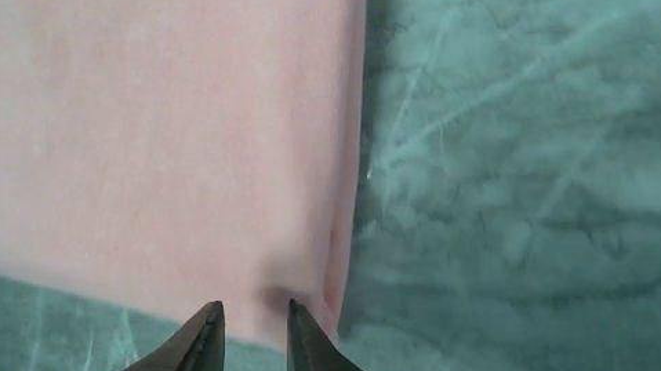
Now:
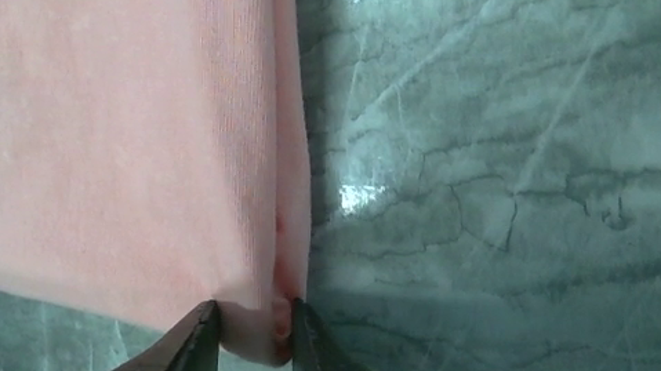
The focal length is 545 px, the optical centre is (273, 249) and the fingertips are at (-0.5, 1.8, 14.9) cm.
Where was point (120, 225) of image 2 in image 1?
[158, 227]
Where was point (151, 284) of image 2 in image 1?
[188, 284]
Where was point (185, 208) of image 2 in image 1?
[237, 217]
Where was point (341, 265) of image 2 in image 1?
[368, 271]
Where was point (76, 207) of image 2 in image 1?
[109, 206]
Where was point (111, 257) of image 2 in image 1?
[145, 256]
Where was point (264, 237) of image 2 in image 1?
[321, 249]
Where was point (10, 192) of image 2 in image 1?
[34, 185]
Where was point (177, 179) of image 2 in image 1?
[230, 190]
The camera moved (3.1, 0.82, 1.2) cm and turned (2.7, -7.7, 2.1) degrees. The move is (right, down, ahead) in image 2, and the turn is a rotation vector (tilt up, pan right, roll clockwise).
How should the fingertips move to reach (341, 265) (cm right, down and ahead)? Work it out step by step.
Match in image 1: (368, 271)
Lens distortion: small
Without the rotation = (368, 271) rotated by (-2.7, 7.7, -2.1) degrees = (447, 293)
Shift in x = 447 - 341 = 106 px
Pixels from centre = 447 - 273 = 174 px
Depth = (focal length * move right - pixels from centre * move ahead) / shift = (545 * 3.1 - 174 * 1.2) / 106 = (1689.5 - 208.8) / 106 = 1480.7 / 106 = 14.0 cm
Right of the camera = (x - centre x) * depth / focal length = (341 - 273) * 14.0 / 545 = 1.7 cm
Down from the camera = (y - centre y) * depth / focal length = (265 - 249) * 14.0 / 545 = 0.4 cm
Offset = (right, down, depth) - fingertips = (1.7, 0.4, 14.0) - (-0.5, 1.8, 14.9) = (2.2, -1.4, -0.9) cm
If I closed now, would that point be between the fingertips? maybe
